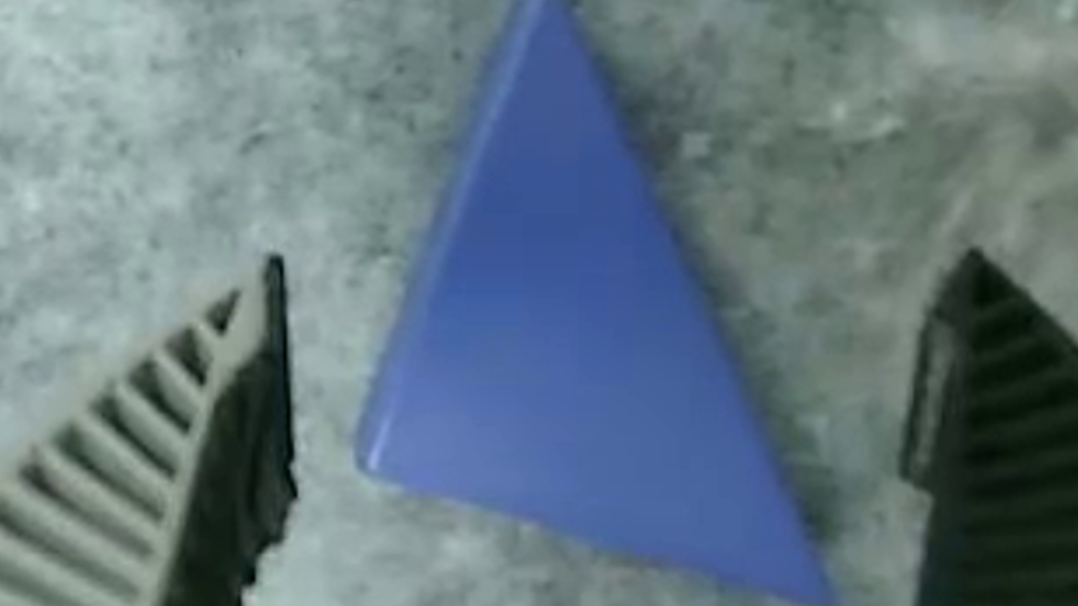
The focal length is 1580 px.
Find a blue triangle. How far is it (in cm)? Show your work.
Pixel: (554, 387)
Endpoints: (359, 432), (694, 281)
Span in the image = sqrt((694 - 359)^2 + (432 - 281)^2) = 367 px
Physical span: about 3.4 cm
Depth = focal length * physical span / span in the image = 1580 * 3.4 / 367 = 14.6 cm
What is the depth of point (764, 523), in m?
0.146
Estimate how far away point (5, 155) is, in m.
0.145
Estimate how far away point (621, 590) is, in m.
0.157
